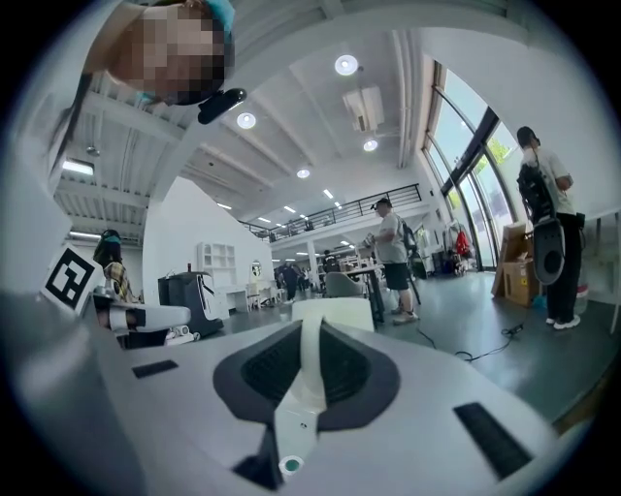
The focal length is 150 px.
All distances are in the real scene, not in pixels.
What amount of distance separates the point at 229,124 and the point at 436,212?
8.02 meters

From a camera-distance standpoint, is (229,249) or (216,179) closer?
(229,249)

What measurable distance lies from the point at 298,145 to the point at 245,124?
258.0 centimetres

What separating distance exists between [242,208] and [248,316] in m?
7.53

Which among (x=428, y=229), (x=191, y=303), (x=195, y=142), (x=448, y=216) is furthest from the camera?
(x=428, y=229)

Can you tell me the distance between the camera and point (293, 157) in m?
6.13

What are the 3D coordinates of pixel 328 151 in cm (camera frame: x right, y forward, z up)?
(70.0, 601.8, 450.3)

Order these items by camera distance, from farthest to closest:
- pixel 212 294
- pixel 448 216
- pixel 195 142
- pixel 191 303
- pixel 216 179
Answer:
1. pixel 216 179
2. pixel 448 216
3. pixel 212 294
4. pixel 191 303
5. pixel 195 142

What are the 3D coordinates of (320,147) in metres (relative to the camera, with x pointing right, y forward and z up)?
(0.329, 5.751, 4.509)

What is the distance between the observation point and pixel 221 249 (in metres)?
3.69

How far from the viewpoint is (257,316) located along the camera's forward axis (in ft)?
10.40

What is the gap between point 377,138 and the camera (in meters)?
4.72

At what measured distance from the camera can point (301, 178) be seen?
23.758ft

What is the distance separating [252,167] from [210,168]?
6.701 ft

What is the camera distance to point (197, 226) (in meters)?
3.23

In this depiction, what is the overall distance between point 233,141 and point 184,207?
3.68 metres

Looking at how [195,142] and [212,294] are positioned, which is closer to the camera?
[195,142]

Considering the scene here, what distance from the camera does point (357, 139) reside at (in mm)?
5219

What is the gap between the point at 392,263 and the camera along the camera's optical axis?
1740 mm

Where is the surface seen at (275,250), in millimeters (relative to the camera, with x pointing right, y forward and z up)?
(-2019, 7584, -87)

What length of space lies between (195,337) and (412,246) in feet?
10.95

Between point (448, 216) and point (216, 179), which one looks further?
point (216, 179)

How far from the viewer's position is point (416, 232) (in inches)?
245.95
